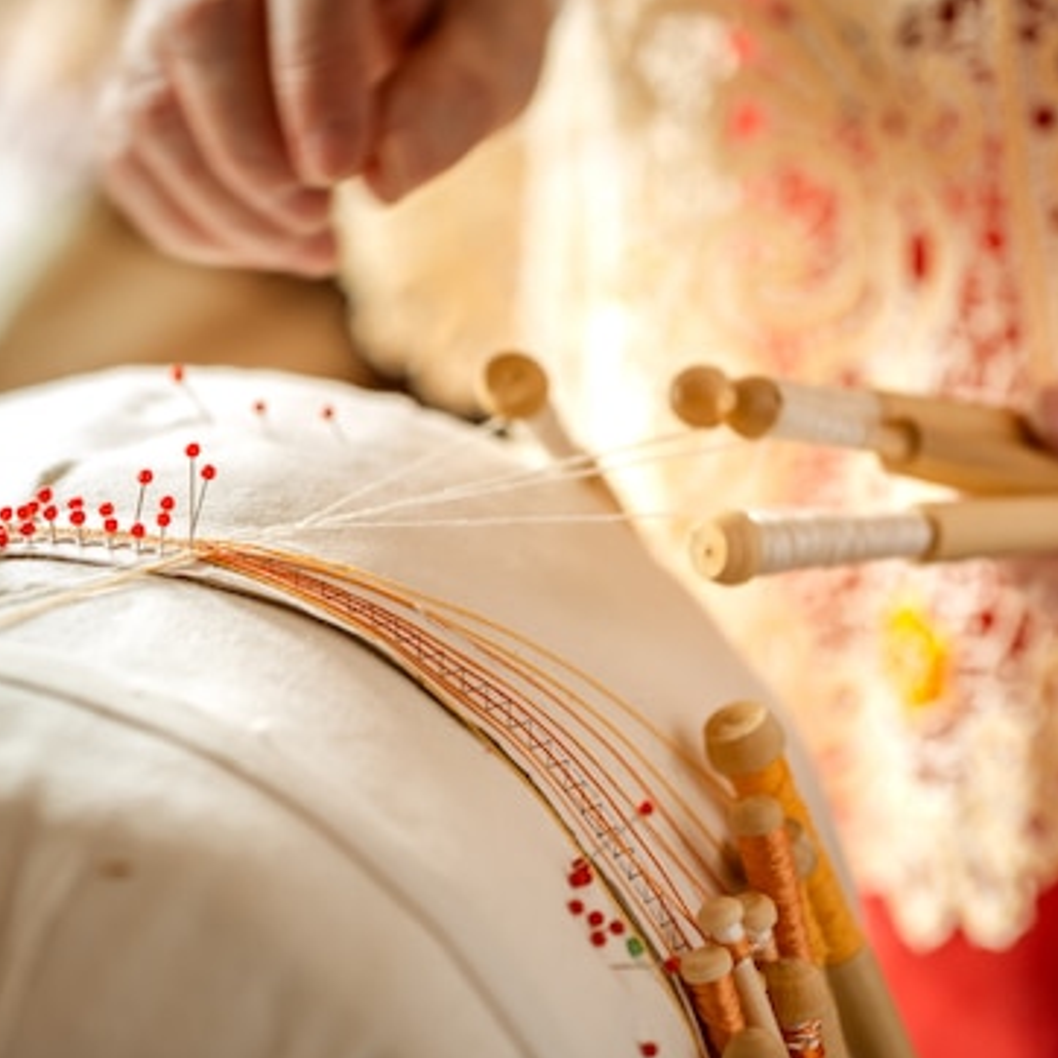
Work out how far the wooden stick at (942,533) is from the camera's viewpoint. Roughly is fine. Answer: 57 centimetres, roughly.
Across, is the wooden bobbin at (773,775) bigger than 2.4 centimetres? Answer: no
